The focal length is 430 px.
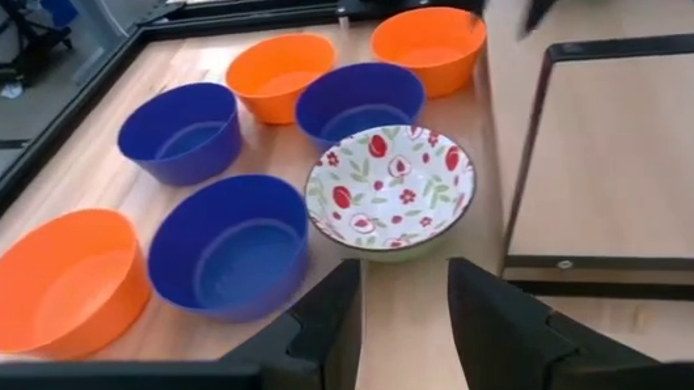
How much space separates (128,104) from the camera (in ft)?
1.798

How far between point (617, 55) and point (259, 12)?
568mm

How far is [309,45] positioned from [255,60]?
0.064m

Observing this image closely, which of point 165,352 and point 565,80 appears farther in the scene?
point 165,352

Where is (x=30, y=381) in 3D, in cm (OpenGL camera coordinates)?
(-2.6, -1.5, -3.6)

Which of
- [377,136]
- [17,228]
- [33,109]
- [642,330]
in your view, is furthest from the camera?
[33,109]

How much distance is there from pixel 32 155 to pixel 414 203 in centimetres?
42.4

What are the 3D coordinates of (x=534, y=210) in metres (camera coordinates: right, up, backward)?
(0.122, -0.010, -0.268)

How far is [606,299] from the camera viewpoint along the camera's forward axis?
10.51 inches

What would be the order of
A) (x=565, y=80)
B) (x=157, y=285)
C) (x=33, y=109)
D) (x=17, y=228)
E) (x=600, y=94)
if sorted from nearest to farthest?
(x=565, y=80) → (x=600, y=94) → (x=157, y=285) → (x=17, y=228) → (x=33, y=109)

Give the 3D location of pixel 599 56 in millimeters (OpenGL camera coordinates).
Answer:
(89, 49, -146)

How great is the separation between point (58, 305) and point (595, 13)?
1.828ft

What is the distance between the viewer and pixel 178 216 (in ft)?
1.096

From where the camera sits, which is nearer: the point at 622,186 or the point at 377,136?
the point at 622,186

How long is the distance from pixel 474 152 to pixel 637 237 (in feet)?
0.525

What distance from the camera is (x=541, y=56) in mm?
383

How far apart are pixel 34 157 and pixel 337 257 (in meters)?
0.377

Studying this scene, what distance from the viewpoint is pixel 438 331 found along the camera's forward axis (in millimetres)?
275

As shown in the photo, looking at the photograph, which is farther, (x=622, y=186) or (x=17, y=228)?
(x=17, y=228)

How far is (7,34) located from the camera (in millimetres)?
2641

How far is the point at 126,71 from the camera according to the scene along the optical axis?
610 mm

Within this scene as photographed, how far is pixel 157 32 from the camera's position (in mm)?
650

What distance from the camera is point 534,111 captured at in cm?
17.3
